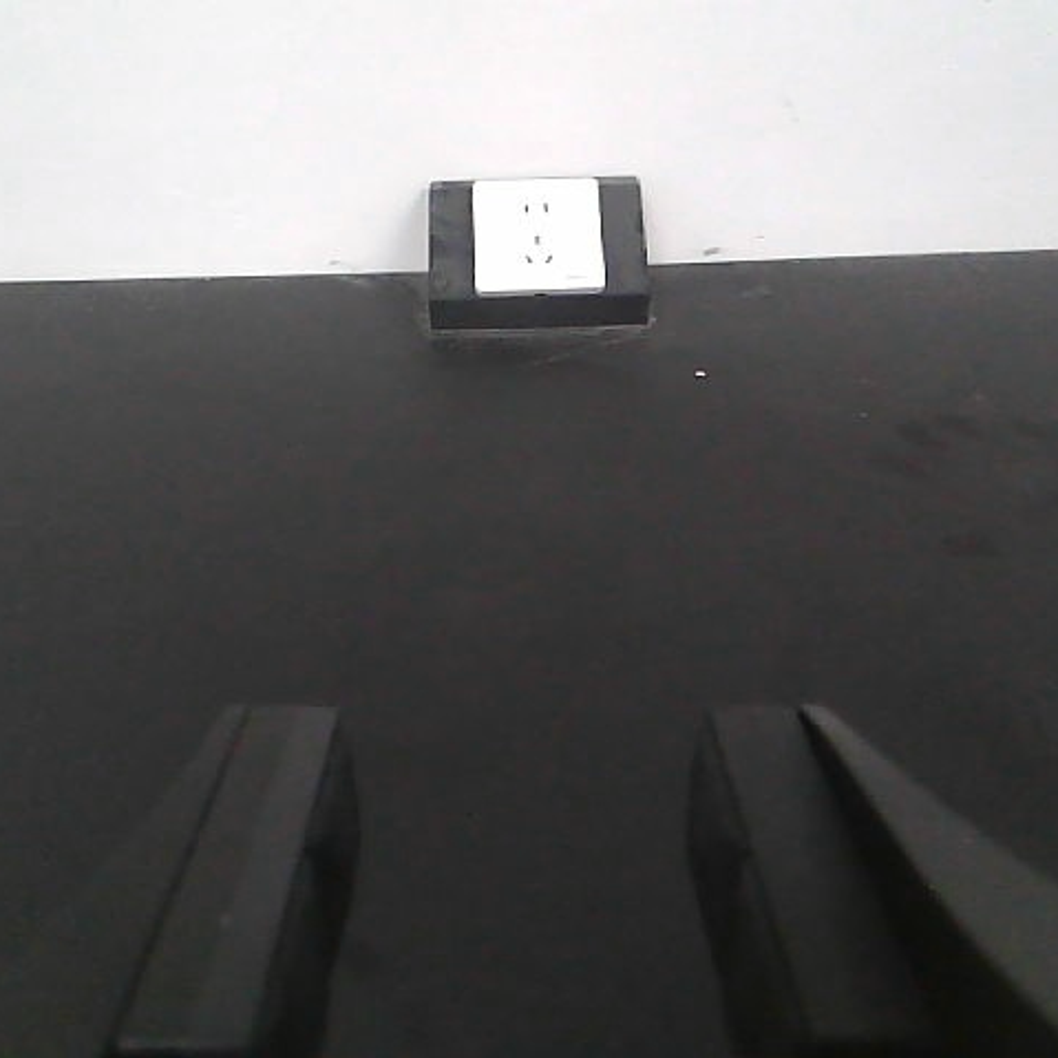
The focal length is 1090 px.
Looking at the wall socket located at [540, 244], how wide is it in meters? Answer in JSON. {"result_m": 0.086}
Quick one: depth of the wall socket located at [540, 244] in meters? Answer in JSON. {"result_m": 0.726}
